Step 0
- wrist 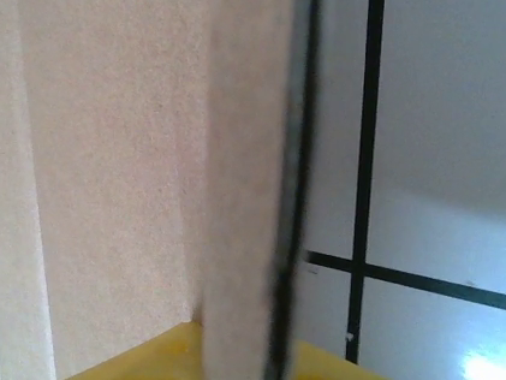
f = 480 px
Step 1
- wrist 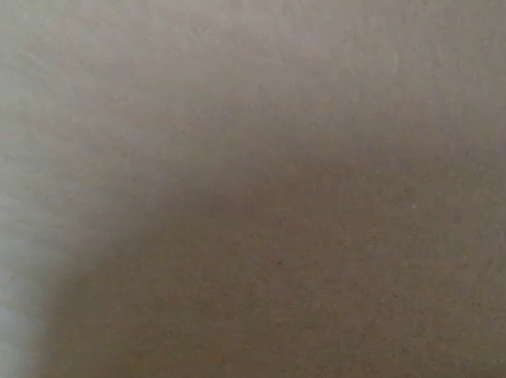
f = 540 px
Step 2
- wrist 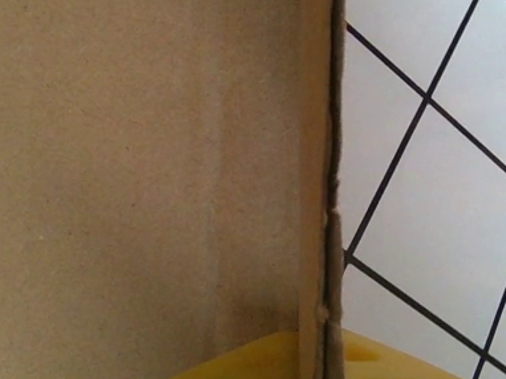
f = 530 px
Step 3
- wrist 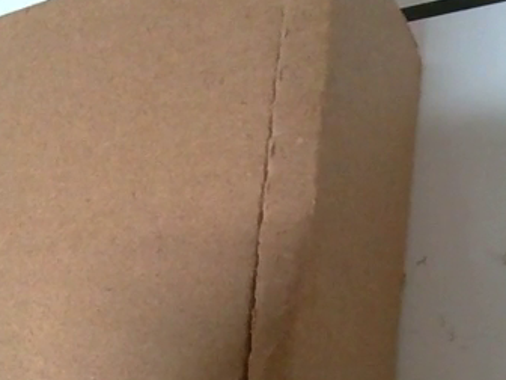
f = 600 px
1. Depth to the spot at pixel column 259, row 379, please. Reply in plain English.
I'd estimate 8.5 cm.
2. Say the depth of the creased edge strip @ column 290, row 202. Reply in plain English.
It's 9.3 cm away.
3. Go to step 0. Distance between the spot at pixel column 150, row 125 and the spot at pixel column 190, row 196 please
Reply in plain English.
About 2.7 cm.
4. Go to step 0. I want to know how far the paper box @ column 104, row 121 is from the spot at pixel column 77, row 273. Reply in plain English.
They're about 6.6 cm apart.
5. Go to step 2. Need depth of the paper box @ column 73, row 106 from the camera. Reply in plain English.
Roughly 13.6 cm from the viewpoint.
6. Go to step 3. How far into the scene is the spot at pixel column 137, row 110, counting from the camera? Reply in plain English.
11.3 cm from the camera.
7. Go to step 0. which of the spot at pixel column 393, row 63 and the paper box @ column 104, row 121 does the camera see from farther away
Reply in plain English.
The paper box @ column 104, row 121 lies farther out.
